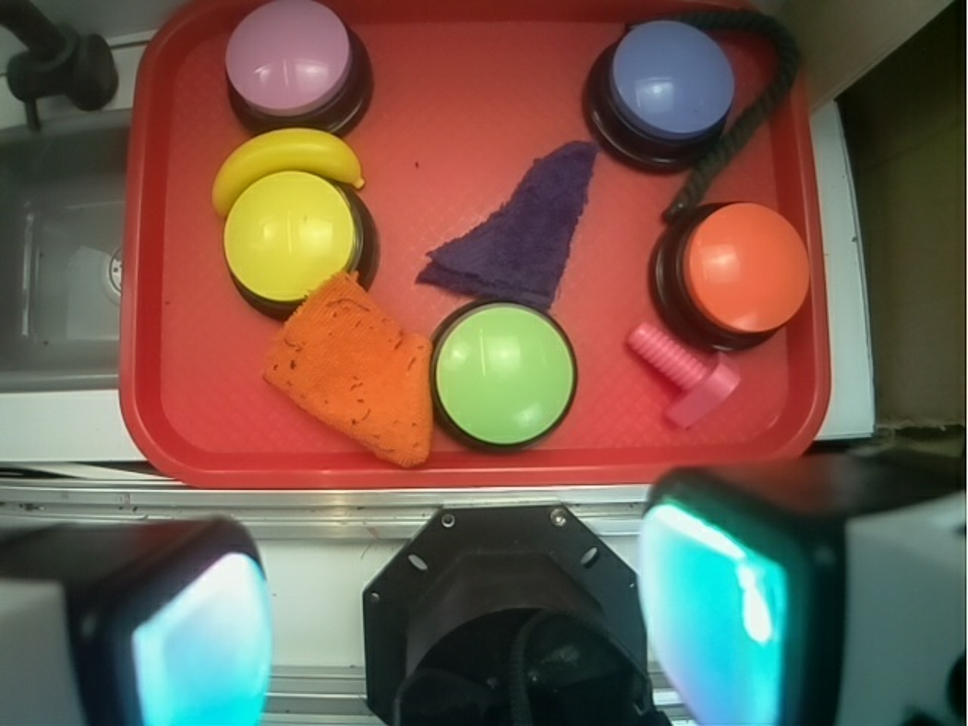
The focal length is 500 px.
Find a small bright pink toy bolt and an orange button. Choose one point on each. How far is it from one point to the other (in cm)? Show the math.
Small bright pink toy bolt: at (707, 384), depth ≈ 25.2 cm
Orange button: at (747, 268), depth ≈ 26.0 cm
Offset across the image ≈ 6.7 cm
Depth offset = 26.0 - 25.2 = 0.8 cm
Total distance = √(offset across the image² + depth offset²) = √(6.7² + 0.8²) = 6.7 cm
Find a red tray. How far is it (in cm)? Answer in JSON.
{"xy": [478, 76], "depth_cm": 29.7}
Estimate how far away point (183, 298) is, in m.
0.290
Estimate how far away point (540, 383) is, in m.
0.259
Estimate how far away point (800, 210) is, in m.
0.279
